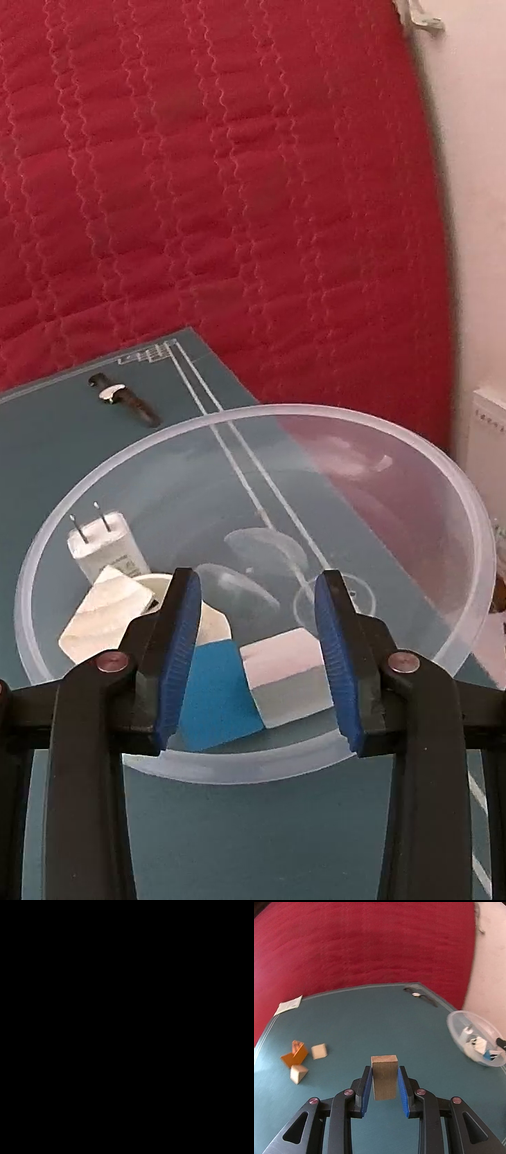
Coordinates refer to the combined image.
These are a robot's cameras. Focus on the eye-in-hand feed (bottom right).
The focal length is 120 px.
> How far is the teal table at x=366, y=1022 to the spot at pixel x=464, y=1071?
27.2 cm
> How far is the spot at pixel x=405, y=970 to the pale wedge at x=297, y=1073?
62.4 cm
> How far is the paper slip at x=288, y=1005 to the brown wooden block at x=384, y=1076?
56.1 cm
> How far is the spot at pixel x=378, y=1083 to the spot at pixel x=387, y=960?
56.5 cm
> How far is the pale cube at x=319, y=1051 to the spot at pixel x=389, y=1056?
17.7 cm
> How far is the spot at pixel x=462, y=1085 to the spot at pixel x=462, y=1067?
4.6 cm
